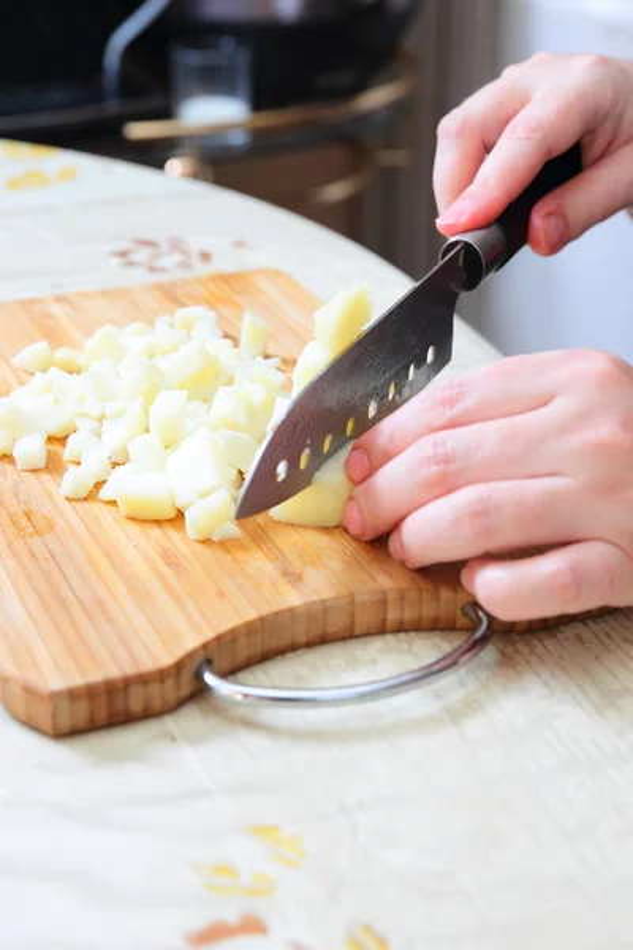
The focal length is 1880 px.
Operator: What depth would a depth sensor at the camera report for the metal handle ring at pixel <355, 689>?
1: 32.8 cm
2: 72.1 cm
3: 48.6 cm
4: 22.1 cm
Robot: 2: 72.1 cm
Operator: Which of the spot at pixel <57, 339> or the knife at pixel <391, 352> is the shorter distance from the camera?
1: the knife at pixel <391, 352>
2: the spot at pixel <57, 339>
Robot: 1: the knife at pixel <391, 352>
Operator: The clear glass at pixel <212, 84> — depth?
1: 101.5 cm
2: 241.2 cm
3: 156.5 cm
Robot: 3: 156.5 cm
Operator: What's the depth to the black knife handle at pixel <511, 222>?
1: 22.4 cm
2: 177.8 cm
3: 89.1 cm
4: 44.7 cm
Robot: 3: 89.1 cm
